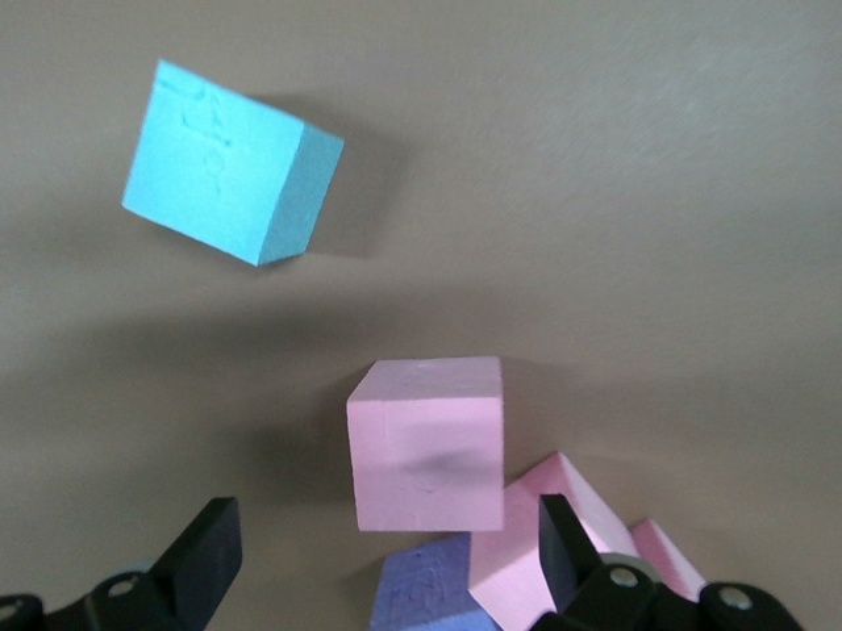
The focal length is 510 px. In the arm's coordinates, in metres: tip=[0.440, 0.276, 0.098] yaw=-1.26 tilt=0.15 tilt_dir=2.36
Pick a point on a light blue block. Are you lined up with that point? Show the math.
Light blue block: at (229, 171)
Where the gripper would land: (406, 457)
Gap right in the image ~ -0.068 m
Gap up in the image ~ 0.108 m
Image right, in the arm's axes = (cos(yaw), sin(yaw)) = (cos(-1.26), sin(-1.26)) = (0.306, -0.952)
Image up, in the arm's axes = (-sin(yaw), cos(yaw)) = (0.952, 0.306)
Move = gap right * image right + gap up * image up = -0.068 * (0.306, -0.952) + 0.108 * (0.952, 0.306) = (0.082, 0.098) m
Target = tip + move = (0.440, 0.276) + (0.082, 0.098) = (0.522, 0.374) m
Distance to move = sqrt(0.082**2 + 0.098**2) = 0.128 m
Lined up (within 0.02 m)? 0.128 >= 0.02, so no
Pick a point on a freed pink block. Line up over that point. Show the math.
Freed pink block: at (659, 551)
Where the gripper would land: (406, 457)
Gap right in the image ~ 0.117 m
Gap up in the image ~ -0.072 m
Image right, in the arm's axes = (cos(yaw), sin(yaw)) = (cos(-1.26), sin(-1.26)) = (0.306, -0.952)
Image up, in the arm's axes = (-sin(yaw), cos(yaw)) = (0.952, 0.306)
Move = gap right * image right + gap up * image up = 0.117 * (0.306, -0.952) + (-0.072) * (0.952, 0.306) = (-0.033, -0.133) m
Target = tip + move = (0.440, 0.276) + (-0.033, -0.133) = (0.407, 0.143) m
Distance to move = sqrt((-0.033)**2 + (-0.133)**2) = 0.137 m
Lined up before moving (within 0.02 m)? 0.137 >= 0.02, so no
